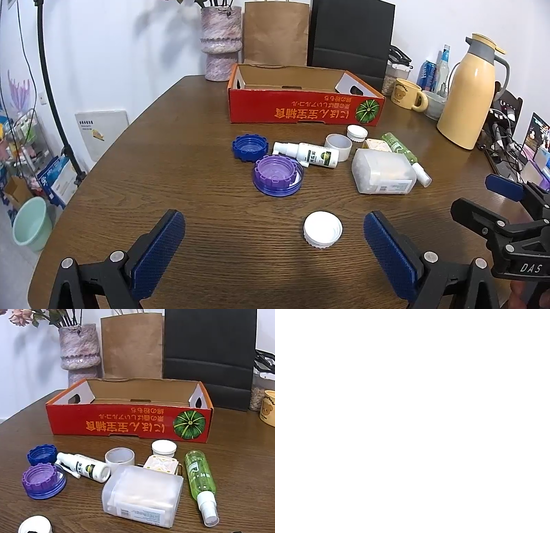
What distance separates the green spray bottle @ x=200, y=482 from the camera, in cm?
=> 25.2cm
what is distance between the green spray bottle @ x=200, y=482 and the spot at pixel x=193, y=482
[cm]
=> 1.0cm
The spot at pixel x=101, y=336: less than 140cm from camera? Answer yes or no.
=> Yes
How far does the spot at pixel x=171, y=340 lie from the point of view of this shot, in cm?
=> 56.3cm
For the log: distance between the spot at pixel x=17, y=516 and the spot at pixel x=254, y=391, in cm?
=> 62.7cm
Relative to the camera, is the spot at pixel x=41, y=310 farther off than the spot at pixel x=17, y=516? Answer yes or no.
=> Yes
